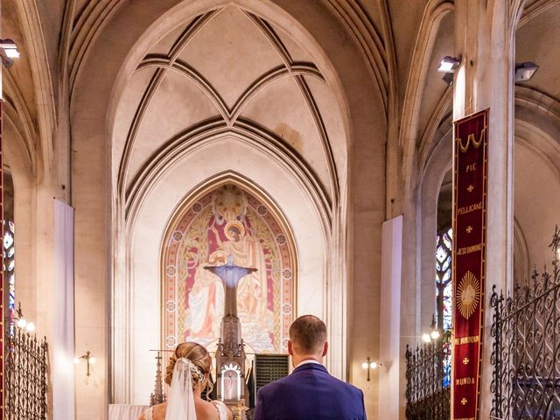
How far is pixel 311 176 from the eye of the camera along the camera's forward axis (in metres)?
23.6

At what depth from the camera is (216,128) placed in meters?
23.3

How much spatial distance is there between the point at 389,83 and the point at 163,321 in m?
12.0

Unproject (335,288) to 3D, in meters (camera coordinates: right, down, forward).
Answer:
(1.53, 2.16, 23.50)

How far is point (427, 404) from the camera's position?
1334cm

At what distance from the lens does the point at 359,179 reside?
15.3 m

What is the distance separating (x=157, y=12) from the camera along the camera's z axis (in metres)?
15.3

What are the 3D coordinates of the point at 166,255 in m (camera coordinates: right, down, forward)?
(-3.29, 1.31, 24.80)

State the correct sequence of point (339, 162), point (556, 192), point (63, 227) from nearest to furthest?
point (63, 227)
point (556, 192)
point (339, 162)

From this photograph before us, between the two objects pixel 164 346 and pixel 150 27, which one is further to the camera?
pixel 164 346

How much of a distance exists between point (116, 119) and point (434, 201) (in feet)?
26.8

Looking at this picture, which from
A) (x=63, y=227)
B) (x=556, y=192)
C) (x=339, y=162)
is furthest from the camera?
(x=339, y=162)

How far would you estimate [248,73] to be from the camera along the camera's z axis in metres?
21.6

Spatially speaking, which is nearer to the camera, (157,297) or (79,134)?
(79,134)

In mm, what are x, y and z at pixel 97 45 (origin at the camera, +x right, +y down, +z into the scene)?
(-3217, -2908, 15039)

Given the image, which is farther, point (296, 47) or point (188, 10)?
point (296, 47)

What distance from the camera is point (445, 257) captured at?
2486cm

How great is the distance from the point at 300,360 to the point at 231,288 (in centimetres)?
1868

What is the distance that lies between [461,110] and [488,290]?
232 cm

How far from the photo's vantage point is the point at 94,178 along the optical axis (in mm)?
14617

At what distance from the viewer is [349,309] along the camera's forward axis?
15055 mm

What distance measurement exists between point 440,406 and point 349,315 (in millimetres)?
2498

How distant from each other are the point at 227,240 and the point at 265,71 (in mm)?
5959
